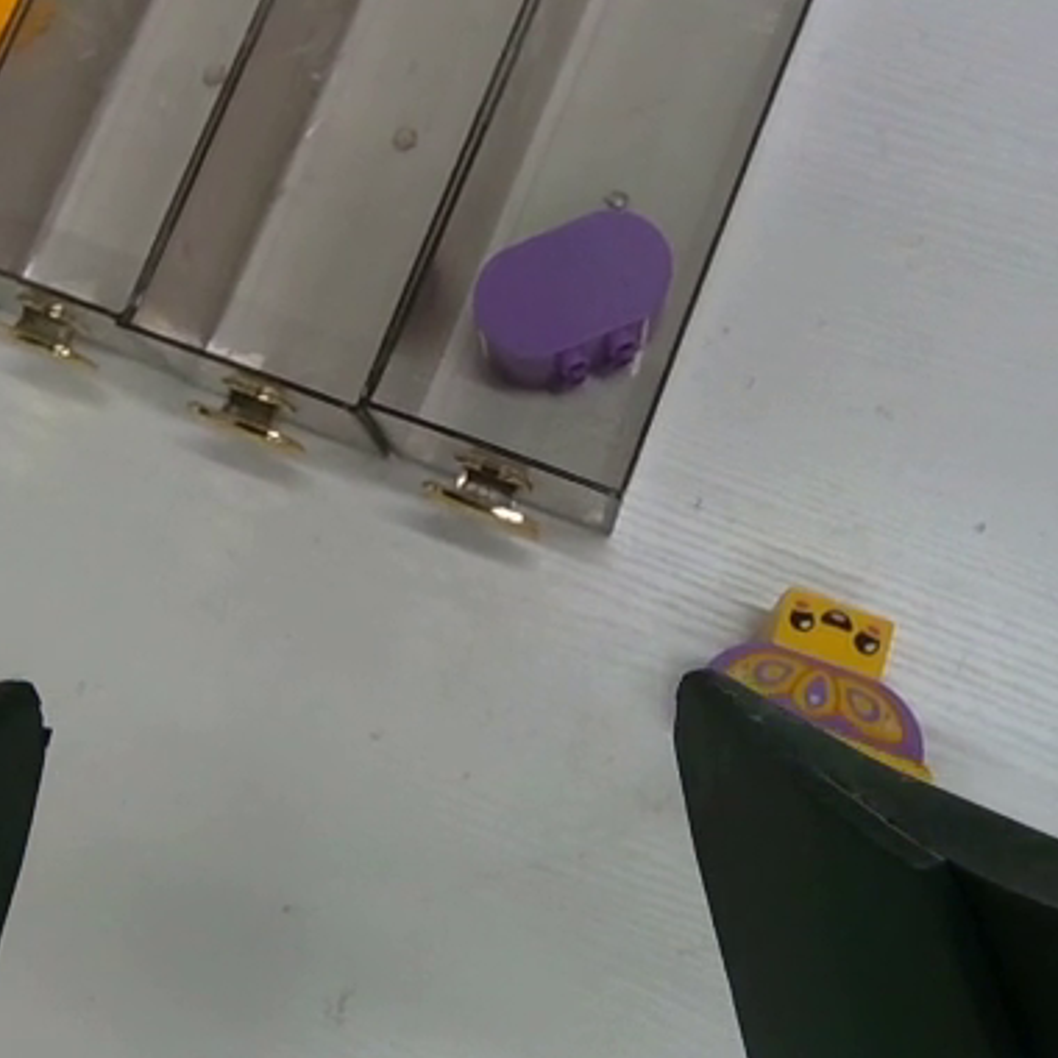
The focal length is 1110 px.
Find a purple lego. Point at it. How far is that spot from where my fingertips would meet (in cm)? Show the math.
Where the fingertips would meet: at (356, 699), depth: about 14.9 cm
Purple lego: at (572, 296), depth: about 34.1 cm
Forward = object depth - fingertip depth = 34.1 - 14.9 = 19.2 cm
Right of the fingertips: about 6.0 cm
Down from the fingertips: about -10.0 cm
Total distance = sqrt(forward^2 + right^2 + down^2) = sqrt(19.2^2 + 6.0^2 + (-10.0)^2) = 22.5 cm
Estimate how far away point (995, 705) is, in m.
0.34
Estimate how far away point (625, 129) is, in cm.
38.1
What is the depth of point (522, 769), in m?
0.36
